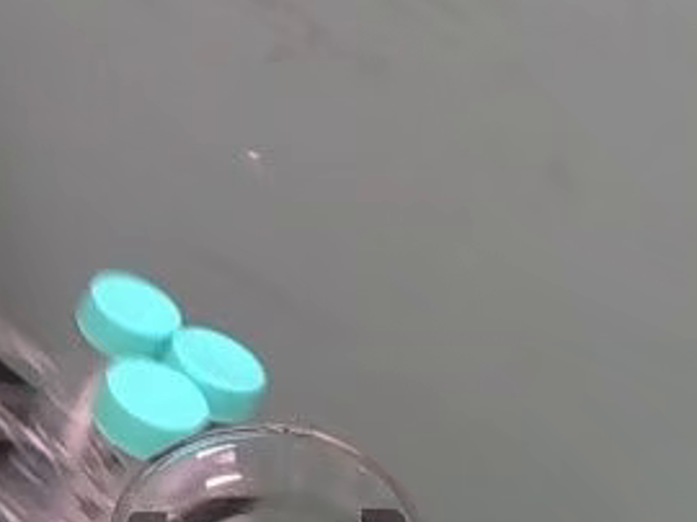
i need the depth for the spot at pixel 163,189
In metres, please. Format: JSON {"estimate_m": 0.751}
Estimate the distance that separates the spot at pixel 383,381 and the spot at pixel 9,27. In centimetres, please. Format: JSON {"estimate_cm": 39.8}
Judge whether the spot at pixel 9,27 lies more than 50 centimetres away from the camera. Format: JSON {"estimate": true}
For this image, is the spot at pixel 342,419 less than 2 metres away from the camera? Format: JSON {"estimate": true}
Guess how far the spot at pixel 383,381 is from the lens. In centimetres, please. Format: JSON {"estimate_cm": 72.1}
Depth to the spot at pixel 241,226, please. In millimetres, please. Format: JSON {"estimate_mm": 733}
